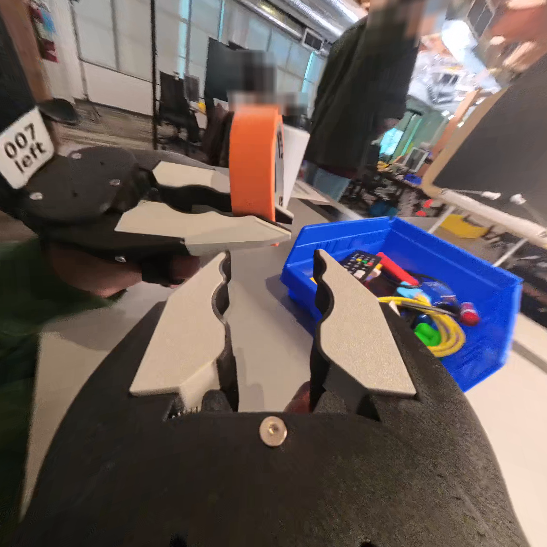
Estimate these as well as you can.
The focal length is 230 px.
Compared with the remote control @ 361,262, is the grey tabletop @ 266,340 farther from the camera? (yes/no) No.
Compared with the spot at 479,75, is the spot at 223,375 farther from the camera? (yes/no) No.
Compared with the spot at 531,124, is the spot at 528,538 farther from the camera? (yes/no) No.
Compared with the spot at 335,371, is the spot at 55,81 farther from the camera? (yes/no) Yes.
200 centimetres — is the spot at 329,211 closer than that to the camera? (yes/no) Yes.
How far is the grey tabletop @ 266,340 away from the remote control @ 361,262? 20.6 centimetres.
